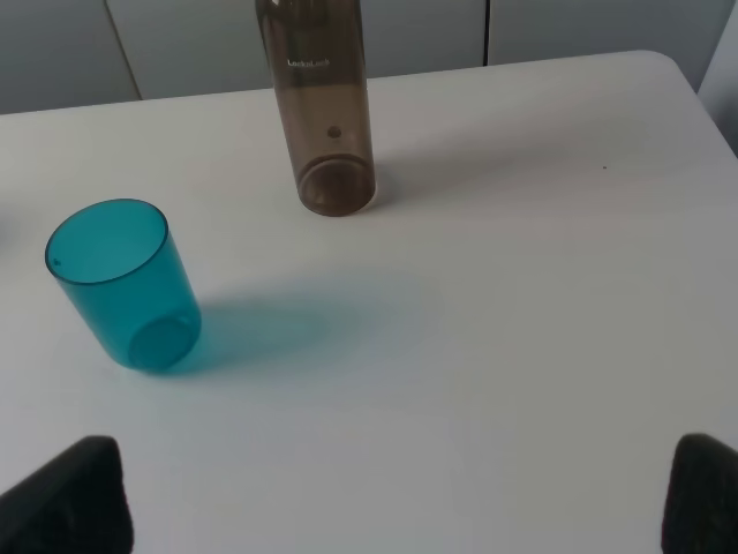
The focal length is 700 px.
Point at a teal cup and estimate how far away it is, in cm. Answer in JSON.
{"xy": [121, 285], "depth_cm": 36.8}
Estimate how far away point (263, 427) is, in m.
0.400
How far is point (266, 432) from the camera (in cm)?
39.8
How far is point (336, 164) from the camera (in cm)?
48.3
